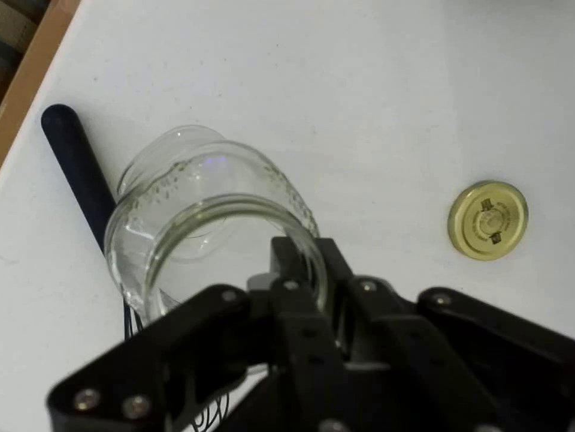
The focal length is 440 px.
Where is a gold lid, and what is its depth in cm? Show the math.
Position in the image: (487, 219)
Opposite edges: (483, 260), (491, 180)
Size in the image = √((491 - 483)² + (260 - 180)²) = 80 px
Actual size ≈ 6.5 cm
Distance from the camera = focal length · actual size / size in the image = 440 · 6.5 / 80 = 35.8 cm
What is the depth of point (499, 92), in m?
0.342
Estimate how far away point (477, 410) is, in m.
0.074
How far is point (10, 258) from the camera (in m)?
0.311
